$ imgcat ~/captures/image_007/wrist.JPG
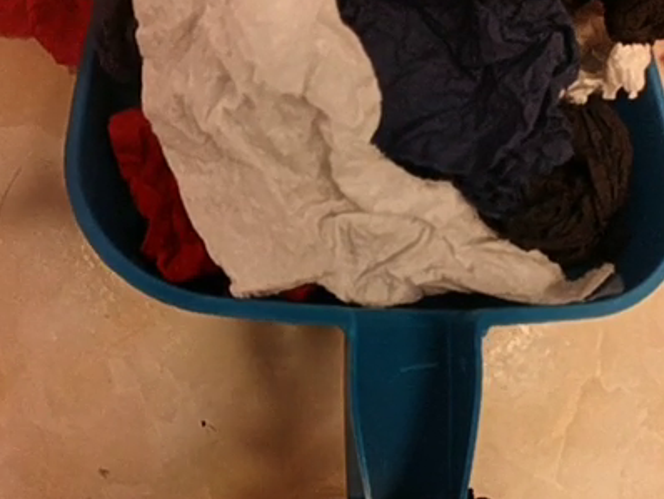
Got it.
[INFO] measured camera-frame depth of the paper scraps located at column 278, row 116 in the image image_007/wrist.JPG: 7 cm
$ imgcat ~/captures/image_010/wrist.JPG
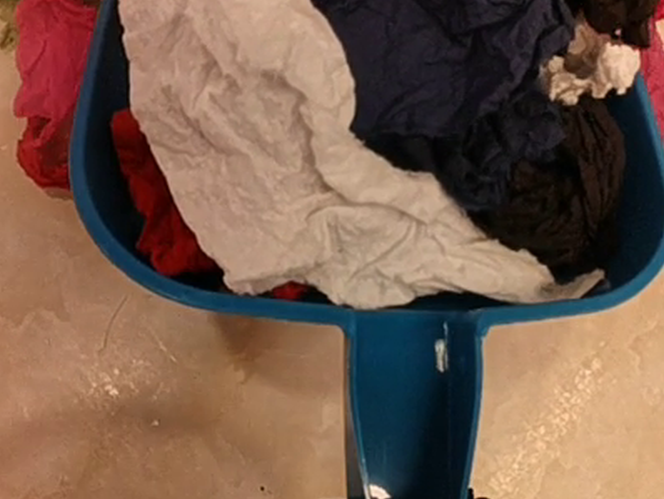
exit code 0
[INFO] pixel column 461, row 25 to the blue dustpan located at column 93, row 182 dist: 6 cm
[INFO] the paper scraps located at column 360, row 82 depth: 9 cm
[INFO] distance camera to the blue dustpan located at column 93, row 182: 9 cm
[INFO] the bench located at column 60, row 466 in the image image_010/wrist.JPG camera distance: 15 cm
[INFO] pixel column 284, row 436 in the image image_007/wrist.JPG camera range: 12 cm
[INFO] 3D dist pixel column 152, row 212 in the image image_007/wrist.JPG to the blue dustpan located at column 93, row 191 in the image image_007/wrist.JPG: 1 cm
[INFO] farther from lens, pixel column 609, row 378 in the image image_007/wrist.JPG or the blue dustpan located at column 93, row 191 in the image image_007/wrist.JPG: pixel column 609, row 378 in the image image_007/wrist.JPG
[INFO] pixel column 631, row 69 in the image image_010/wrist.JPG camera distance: 10 cm
